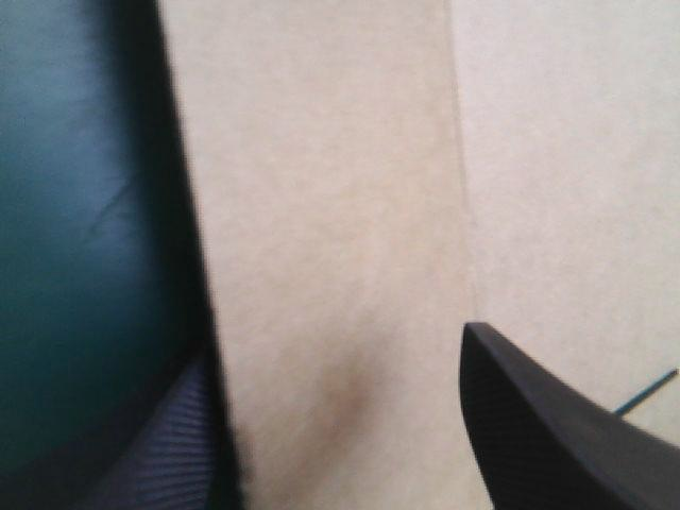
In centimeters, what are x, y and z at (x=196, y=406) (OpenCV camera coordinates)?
(-2.6, 3.3, 9.8)

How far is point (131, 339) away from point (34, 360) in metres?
0.022

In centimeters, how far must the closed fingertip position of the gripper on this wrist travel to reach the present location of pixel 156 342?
5.4

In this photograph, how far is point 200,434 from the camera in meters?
0.100

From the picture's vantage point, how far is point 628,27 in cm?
22.3

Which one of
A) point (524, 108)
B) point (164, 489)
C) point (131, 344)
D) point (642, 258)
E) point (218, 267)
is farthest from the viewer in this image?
point (642, 258)

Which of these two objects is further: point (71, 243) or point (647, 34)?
point (647, 34)

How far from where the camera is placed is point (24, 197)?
0.126 metres

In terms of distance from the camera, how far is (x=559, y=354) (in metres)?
0.222

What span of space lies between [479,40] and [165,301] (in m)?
0.136

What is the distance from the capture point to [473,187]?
0.619 ft

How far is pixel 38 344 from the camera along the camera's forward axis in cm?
12.9

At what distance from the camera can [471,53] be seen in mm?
183

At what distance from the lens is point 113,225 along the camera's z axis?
0.135 m

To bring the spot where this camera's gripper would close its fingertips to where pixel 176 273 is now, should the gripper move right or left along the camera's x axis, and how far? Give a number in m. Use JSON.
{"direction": "left", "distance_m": 0.045}

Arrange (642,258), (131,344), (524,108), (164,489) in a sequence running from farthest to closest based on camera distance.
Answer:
(642,258), (524,108), (131,344), (164,489)

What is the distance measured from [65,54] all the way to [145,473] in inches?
3.98

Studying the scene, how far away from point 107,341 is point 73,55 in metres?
0.072

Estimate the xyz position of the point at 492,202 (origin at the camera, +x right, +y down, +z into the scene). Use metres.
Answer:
(0.058, -0.010, 0.194)

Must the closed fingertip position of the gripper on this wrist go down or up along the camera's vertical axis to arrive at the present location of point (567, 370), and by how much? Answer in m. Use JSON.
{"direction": "down", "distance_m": 0.029}

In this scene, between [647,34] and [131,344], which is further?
[647,34]

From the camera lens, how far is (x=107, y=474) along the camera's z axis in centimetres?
6.7

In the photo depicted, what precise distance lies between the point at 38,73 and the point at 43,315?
2.28 inches

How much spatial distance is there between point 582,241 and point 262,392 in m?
0.161

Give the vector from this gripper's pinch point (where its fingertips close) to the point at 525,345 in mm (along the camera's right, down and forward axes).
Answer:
(73, 15, 90)

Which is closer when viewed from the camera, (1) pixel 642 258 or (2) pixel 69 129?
(2) pixel 69 129

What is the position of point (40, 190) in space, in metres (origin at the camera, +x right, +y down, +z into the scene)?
(-0.071, -0.009, 0.127)
